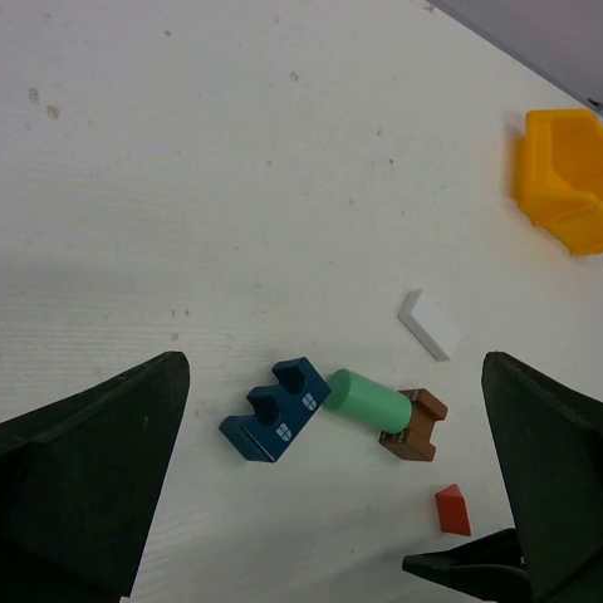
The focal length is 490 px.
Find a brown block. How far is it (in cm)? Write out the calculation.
Position in the image: (412, 445)
Edges: (403, 459), (423, 390)
Span in the image = √((423 - 403)² + (459 - 390)²) = 72 px
Real span ≈ 5.2 cm
Distance = focal length · real span / span in the image = 490 · 5.2 / 72 = 35.4 cm
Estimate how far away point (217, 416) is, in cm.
28.4
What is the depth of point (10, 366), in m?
0.22
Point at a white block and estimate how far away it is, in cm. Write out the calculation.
Position in the image: (422, 317)
Edges: (406, 298), (454, 351)
Span in the image = √((454 - 406)² + (351 - 298)²) = 72 px
Real span ≈ 6.3 cm
Distance = focal length · real span / span in the image = 490 · 6.3 / 72 = 42.9 cm
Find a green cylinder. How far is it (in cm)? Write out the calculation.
Position in the image: (358, 398)
Edges: (360, 420), (375, 383)
Span in the image = √((375 - 360)² + (420 - 383)²) = 40 px
Real span ≈ 2.7 cm
Distance = focal length · real span / span in the image = 490 · 2.7 / 40 = 33.1 cm
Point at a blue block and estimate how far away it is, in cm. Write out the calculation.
Position in the image: (264, 434)
Edges: (240, 451), (315, 369)
Span in the image = √((315 - 240)² + (451 - 369)²) = 111 px
Real span ≈ 6.3 cm
Distance = focal length · real span / span in the image = 490 · 6.3 / 111 = 27.8 cm
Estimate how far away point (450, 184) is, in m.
0.48
